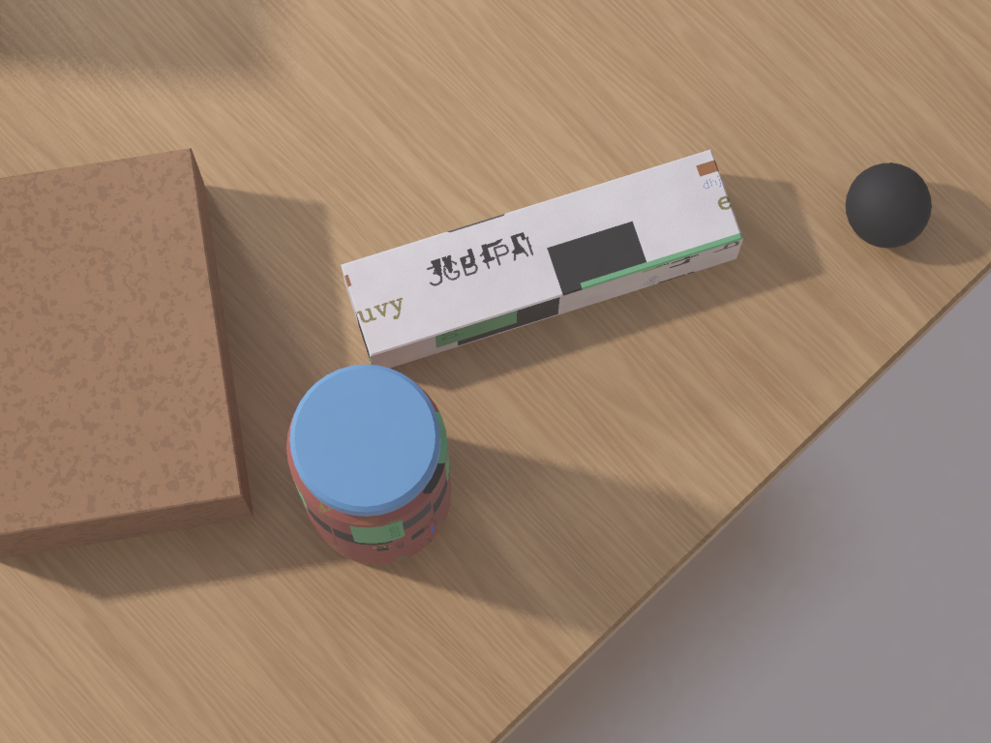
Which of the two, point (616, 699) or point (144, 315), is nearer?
point (144, 315)

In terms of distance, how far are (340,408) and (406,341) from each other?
0.117 m

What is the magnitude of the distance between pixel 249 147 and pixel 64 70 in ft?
0.319

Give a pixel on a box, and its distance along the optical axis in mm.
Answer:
[542, 260], 1249 mm

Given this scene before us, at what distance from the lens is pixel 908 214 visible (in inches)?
49.41

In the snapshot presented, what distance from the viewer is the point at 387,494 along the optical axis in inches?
44.21

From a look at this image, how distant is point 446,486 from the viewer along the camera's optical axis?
1.195m

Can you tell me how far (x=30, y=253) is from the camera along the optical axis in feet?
4.020

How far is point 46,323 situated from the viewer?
47.98 inches

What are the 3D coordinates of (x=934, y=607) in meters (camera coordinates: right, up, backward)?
(0.314, -0.169, -1.957)

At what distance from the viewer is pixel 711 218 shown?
1.254 meters

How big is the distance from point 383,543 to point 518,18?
0.280 metres

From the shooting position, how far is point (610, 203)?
1255mm

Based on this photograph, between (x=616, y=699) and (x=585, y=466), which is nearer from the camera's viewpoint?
(x=585, y=466)

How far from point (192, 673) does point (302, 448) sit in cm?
17.0

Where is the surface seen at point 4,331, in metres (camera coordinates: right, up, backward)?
(-0.219, 0.018, -1.218)

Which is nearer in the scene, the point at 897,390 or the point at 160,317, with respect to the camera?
the point at 160,317

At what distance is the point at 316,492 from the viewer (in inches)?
44.26
